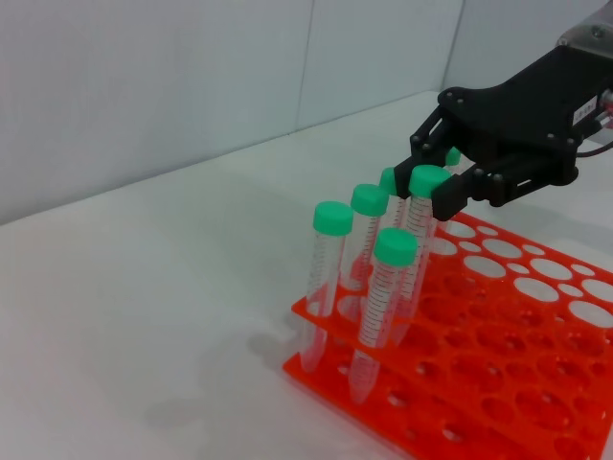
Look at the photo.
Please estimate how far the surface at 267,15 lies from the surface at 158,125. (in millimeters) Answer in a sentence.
A string stretched from the surface at 267,15 to the surface at 158,125 would measure 164 mm.
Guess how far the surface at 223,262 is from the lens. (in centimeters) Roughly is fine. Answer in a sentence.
Seen from the camera, the surface at 223,262 lies at a depth of 46 cm.
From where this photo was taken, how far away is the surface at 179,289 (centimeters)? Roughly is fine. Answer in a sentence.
Measured from the camera, the surface at 179,289 is 42 cm away.
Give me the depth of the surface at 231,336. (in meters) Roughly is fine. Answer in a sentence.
The z-distance from the camera to the surface at 231,336 is 0.39 m.
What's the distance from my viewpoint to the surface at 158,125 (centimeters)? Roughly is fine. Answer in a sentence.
The distance between the lens and the surface at 158,125 is 55 cm.
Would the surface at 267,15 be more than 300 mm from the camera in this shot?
Yes
